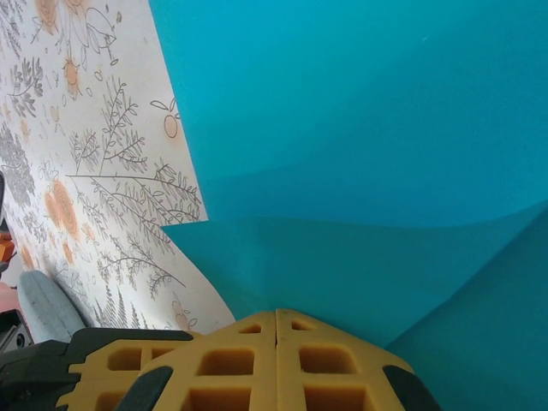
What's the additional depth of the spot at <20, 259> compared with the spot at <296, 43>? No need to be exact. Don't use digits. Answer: Forty-five centimetres
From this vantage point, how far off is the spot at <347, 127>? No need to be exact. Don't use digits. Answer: Seven centimetres
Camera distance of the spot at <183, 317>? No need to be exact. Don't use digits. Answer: Sixteen centimetres
